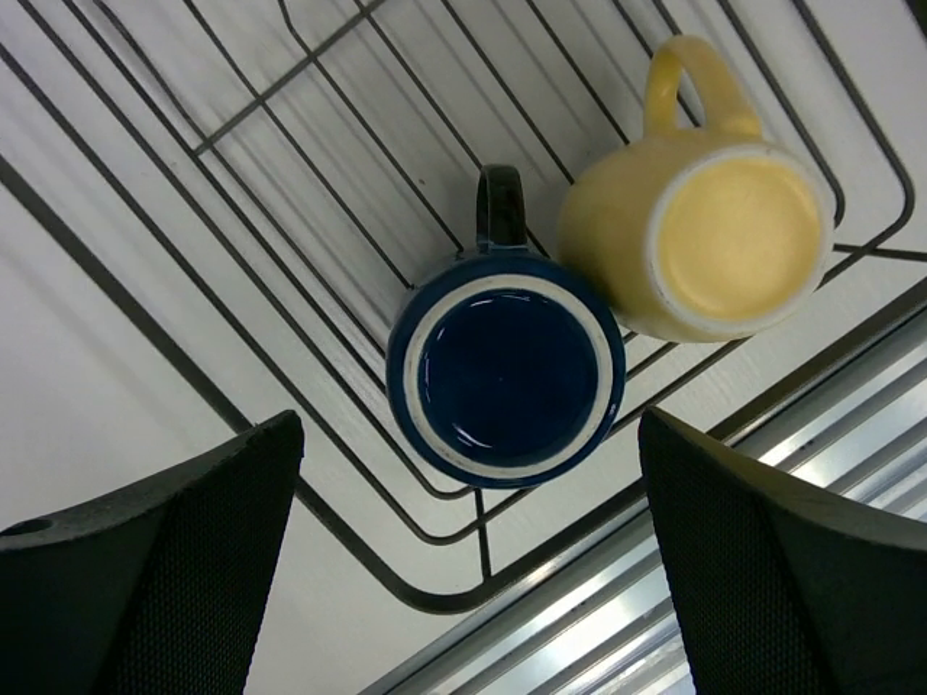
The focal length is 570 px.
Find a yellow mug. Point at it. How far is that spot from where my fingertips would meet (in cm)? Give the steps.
Where the fingertips would meet: at (465, 420), depth: about 14.9 cm
Yellow mug: at (700, 228), depth: about 16.4 cm
Ahead = object depth - fingertip depth = 16.4 - 14.9 = 1.5 cm
Right of the fingertips: about 6.8 cm
Down from the fingertips: about -5.4 cm
Total distance = sqrt(ahead^2 + right^2 + down^2) = sqrt(1.5^2 + 6.8^2 + (-5.4)^2) = 8.8 cm
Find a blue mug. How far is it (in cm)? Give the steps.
Pixel: (507, 348)
Edges: (420, 286), (619, 400)
Apparent size = sqrt((619 - 420)^2 + (400 - 286)^2) = 229 px
True size: about 7.6 cm
Depth = focal length * true size / apparent size = 570 * 7.6 / 229 = 18.9 cm
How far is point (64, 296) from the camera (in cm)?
28.5
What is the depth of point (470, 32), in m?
0.266
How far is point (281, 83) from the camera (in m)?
0.266
